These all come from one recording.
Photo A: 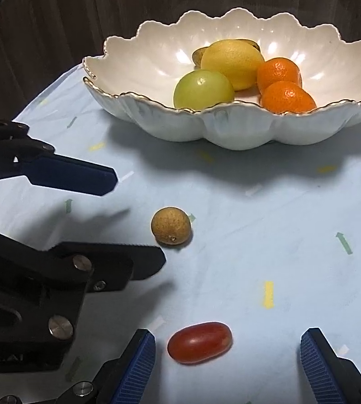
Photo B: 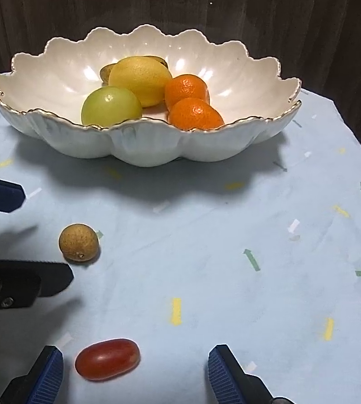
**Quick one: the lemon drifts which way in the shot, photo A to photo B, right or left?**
left

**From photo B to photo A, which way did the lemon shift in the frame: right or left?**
right

